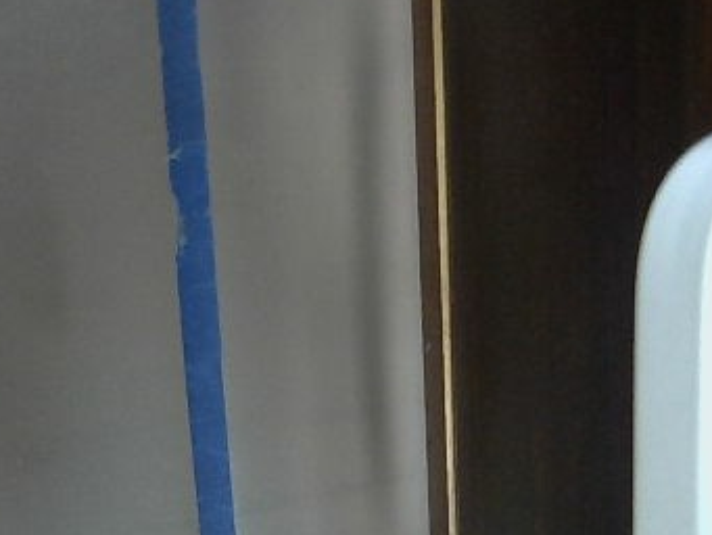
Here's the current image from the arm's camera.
How far is the spot at pixel column 326, row 523 from where the picture was taken? No need to be exact. Say it as you would aloud.
Twenty-seven centimetres.
Does the spot at pixel column 262, row 193 appear closer to the camera than the shut drawer at column 552, row 258 in this picture?
Nope.
Check whether the distance from the camera to the spot at pixel column 573, row 26 exceeds 30 centimetres.
Nope.
Work out how far the spot at pixel column 583, row 19 is from the shut drawer at column 552, row 258. No need to be exact. Say it as you would aloud.
Five centimetres.
What is the distance between the camera and the spot at pixel column 422, row 270? No need to be exact. Say it as you would aloud.
Twenty-seven centimetres.
Which sits in front relative to the camera, the spot at pixel column 353, row 178 or the spot at pixel column 583, row 19?
The spot at pixel column 583, row 19.
Does the gap between the lens and the spot at pixel column 708, row 504 exceed 8 centimetres?
Yep.
